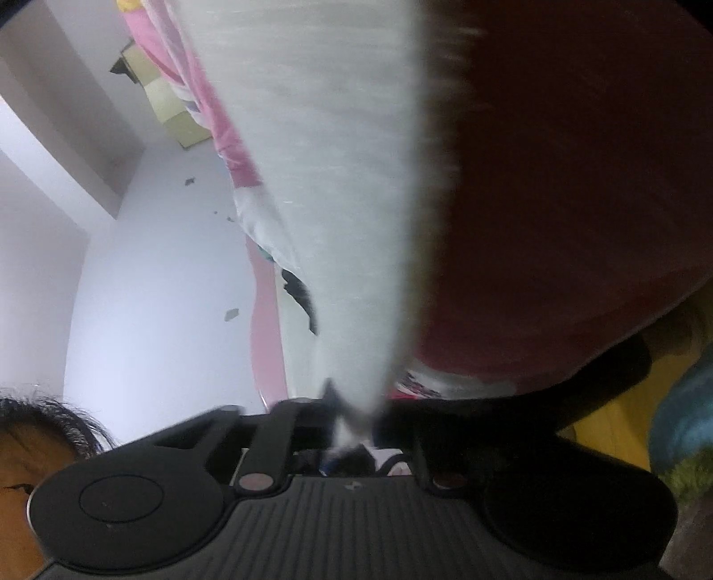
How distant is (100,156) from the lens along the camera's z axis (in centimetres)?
212.1

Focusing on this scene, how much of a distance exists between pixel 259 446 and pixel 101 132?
10.910ft

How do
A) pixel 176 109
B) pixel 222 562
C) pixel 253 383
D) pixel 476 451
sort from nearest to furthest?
pixel 222 562
pixel 476 451
pixel 253 383
pixel 176 109

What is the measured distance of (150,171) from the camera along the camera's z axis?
7.224ft

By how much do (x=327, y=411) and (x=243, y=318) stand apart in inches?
59.68

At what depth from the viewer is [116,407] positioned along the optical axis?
146.4 cm

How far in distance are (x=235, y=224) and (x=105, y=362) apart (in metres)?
1.171

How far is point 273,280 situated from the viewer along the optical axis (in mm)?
1488

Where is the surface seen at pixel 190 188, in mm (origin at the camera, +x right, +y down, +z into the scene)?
(-1120, -804, 1985)

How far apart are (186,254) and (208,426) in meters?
1.951

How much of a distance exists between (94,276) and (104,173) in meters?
1.031

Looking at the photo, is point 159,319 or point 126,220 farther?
point 126,220

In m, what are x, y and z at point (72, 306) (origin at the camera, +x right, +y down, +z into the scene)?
(-2.092, -0.003, 1.825)

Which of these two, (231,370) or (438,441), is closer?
(438,441)

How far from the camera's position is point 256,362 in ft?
4.537

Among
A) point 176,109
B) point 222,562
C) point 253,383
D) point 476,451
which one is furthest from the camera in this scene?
point 176,109

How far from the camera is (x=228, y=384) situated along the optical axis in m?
1.410

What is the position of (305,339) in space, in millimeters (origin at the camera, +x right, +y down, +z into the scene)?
(-197, 132, 1335)

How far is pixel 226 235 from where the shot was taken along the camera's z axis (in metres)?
1.739

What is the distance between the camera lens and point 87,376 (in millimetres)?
1579

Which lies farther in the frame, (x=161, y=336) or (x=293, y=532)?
(x=161, y=336)

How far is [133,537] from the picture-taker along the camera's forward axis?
0.035 m

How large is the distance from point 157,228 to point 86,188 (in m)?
0.741
